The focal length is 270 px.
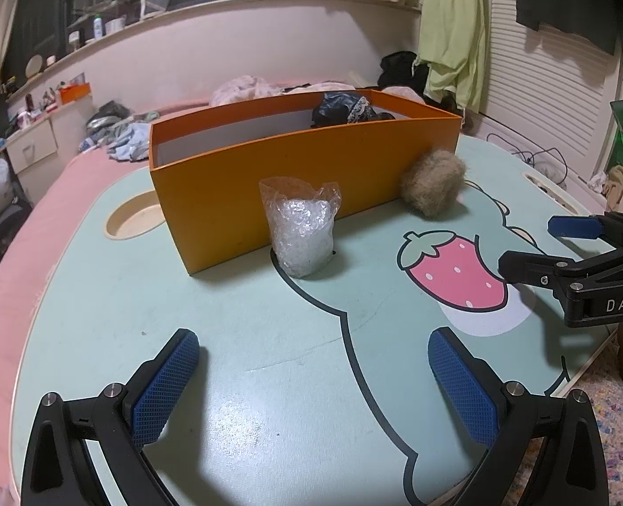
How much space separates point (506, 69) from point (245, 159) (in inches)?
45.70

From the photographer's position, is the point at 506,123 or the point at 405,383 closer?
the point at 405,383

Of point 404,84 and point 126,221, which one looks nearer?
point 126,221

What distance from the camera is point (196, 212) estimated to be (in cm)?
12.5

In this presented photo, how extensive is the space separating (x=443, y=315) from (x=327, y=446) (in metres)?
0.08

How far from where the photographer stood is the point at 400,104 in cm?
24.0

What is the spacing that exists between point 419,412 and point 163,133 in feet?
0.84

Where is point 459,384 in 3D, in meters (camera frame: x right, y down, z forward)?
(0.050, 0.044, 0.074)

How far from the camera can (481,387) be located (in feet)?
0.20

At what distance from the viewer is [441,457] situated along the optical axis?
0.07 metres

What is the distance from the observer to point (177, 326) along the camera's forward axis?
0.400 ft

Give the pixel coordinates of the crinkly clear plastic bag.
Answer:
(302, 230)

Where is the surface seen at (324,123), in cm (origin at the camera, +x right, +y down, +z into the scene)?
(1.1, -11.7, 22.5)

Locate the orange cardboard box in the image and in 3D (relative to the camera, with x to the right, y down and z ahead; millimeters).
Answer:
(226, 199), at (-43, -26, 129)

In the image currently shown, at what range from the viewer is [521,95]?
2.135ft

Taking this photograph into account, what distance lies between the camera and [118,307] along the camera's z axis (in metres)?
0.13

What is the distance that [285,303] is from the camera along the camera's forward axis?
0.13m

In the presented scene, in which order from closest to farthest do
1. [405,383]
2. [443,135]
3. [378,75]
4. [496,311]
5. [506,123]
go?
[405,383] < [496,311] < [443,135] < [506,123] < [378,75]

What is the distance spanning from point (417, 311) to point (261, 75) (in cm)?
140.4
